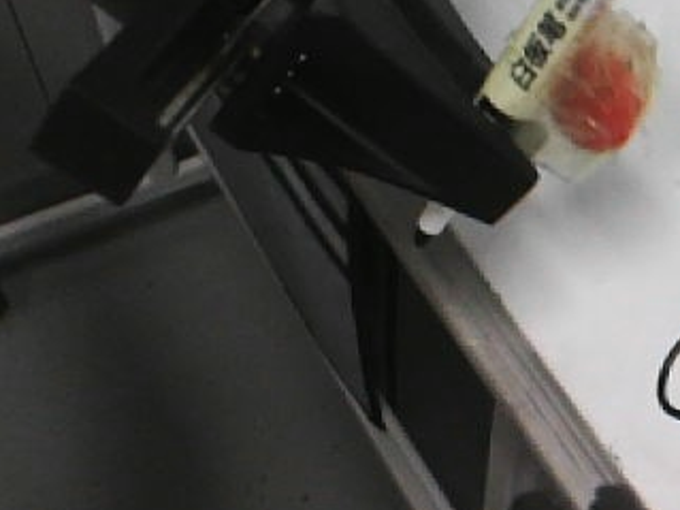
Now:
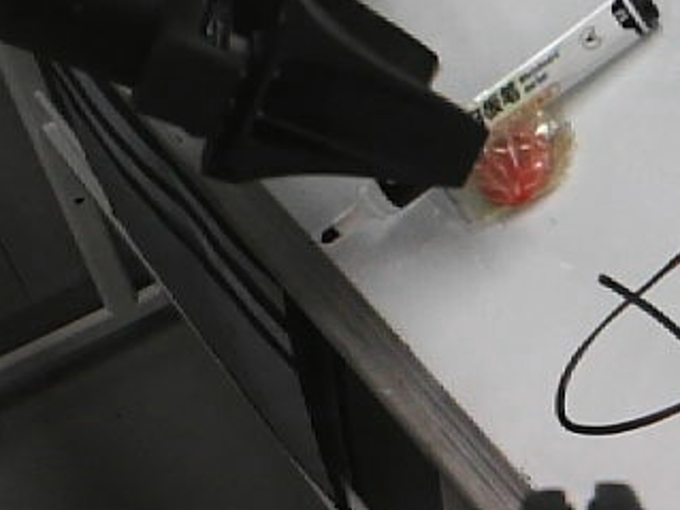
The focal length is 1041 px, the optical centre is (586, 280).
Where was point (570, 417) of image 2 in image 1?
[671, 400]
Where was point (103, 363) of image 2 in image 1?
[138, 233]
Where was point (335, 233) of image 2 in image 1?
hidden
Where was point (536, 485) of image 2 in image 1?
[625, 467]
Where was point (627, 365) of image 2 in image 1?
out of view
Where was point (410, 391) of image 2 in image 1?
[496, 345]
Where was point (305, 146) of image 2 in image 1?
moved
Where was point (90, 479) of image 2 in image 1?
[116, 347]
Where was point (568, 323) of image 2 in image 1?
out of view
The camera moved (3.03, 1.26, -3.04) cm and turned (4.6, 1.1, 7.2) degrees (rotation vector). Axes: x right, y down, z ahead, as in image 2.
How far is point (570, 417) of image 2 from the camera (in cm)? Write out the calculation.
Match in image 1: (671, 400)
Lens distortion: small
Corrected for the turn = (671, 400) rotated by (-4.6, -1.1, -7.2) degrees = (672, 475)
Parallax in x = 672 - 570 = 102 px
Pixels from centre = 672 - 586 = 86 px
Depth = (focal length * move right - pixels from centre * move ahead) / parallax = (1041 * 3.03 - 86 * (-3.04)) / 102 = (3154.23 - (-261.44)) / 102 = 3415.67 / 102 = 33.5 cm
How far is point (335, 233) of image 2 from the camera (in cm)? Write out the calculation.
Match in image 1: hidden, so can't triangulate
Estimated depth ~ 38.8 cm
